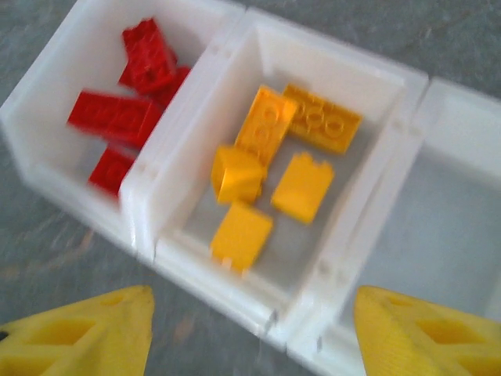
Input: The yellow brick at (300, 192) is on the left or the right of the end effector? Tell me briefly.
Output: Right, no doubt.
Input: Tell me the along-axis distance from the gripper's tips to the yellow brick at (300, 192). I need it in centimetres. Tell me briefly.
Output: 12.0 centimetres more.
